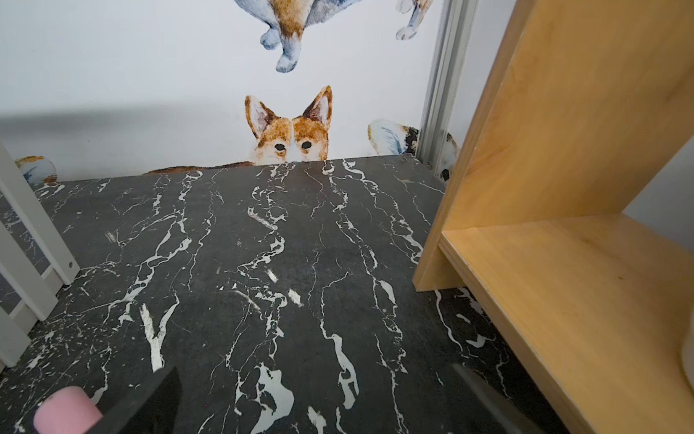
[request] What is the distance between the camera and the point at (444, 237), in centimeters? Leave out the unit.
[reply] 22
[request] Is it more than 22 centimetres from the camera to the point at (324, 224)?
[reply] yes
[request] Of the point at (495, 260) and the point at (277, 300), which is a longer way from the camera?
[reply] point at (277, 300)
[request] What's the distance to the point at (153, 275) from the camera position, in centimeters? Leave out the unit.
[reply] 26
[request] distance from camera to the point at (47, 390), in centimeters? Leave out the unit.
[reply] 17
[request] Please tell me the depth of the point at (382, 240) as seen from the camera. I need it in centimeters. Leave out the unit.
[reply] 33
